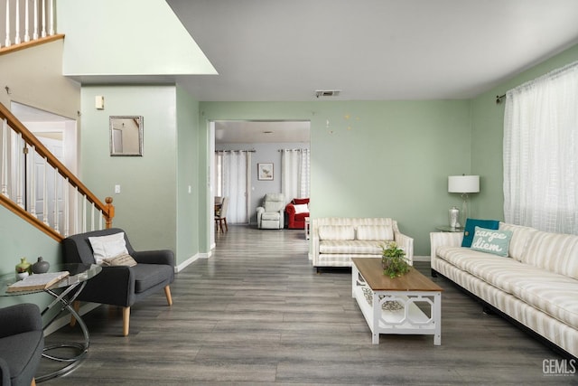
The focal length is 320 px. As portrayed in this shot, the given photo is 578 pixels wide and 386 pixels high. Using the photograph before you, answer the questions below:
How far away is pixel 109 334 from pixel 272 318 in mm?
1347

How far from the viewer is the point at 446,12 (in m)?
2.56

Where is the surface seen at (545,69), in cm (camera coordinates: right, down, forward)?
(290, -140, 357)

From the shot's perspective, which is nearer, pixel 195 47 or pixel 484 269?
pixel 484 269

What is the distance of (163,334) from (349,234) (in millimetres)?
3034

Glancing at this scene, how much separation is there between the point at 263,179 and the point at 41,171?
600 cm

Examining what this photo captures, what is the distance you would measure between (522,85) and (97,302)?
509 cm

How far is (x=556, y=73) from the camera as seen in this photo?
10.9 ft

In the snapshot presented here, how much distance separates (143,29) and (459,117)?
4890 mm

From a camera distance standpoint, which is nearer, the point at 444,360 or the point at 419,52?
the point at 444,360

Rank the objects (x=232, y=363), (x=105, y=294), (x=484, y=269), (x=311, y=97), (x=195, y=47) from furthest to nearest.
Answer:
(x=311, y=97) → (x=195, y=47) → (x=484, y=269) → (x=105, y=294) → (x=232, y=363)

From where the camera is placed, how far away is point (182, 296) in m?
3.51

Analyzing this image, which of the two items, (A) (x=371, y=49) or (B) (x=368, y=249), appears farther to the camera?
(B) (x=368, y=249)

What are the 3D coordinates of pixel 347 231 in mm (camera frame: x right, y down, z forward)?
(896, 597, 4844)

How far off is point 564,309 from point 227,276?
3.46 m

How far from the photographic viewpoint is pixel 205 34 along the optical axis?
116 inches

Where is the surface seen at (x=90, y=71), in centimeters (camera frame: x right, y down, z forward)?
(-256, -156, 407)

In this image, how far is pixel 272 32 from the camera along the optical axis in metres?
2.93

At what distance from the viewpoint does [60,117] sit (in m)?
4.17

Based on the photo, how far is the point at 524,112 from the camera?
3820 millimetres

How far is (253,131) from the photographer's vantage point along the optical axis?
821cm

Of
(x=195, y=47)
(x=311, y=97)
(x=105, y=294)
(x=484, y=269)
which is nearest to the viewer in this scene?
(x=105, y=294)

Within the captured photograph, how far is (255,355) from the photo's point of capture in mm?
2248
